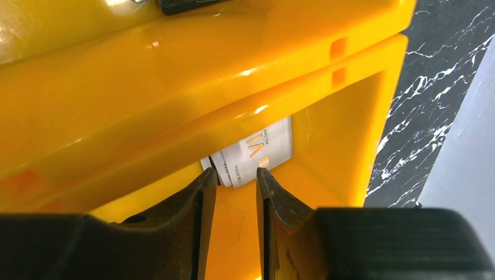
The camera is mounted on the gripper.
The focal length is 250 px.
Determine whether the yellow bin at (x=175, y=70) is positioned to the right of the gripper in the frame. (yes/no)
No.

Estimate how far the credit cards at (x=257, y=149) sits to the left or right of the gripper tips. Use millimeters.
right by 14

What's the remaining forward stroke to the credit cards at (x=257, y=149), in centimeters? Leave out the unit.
2.5

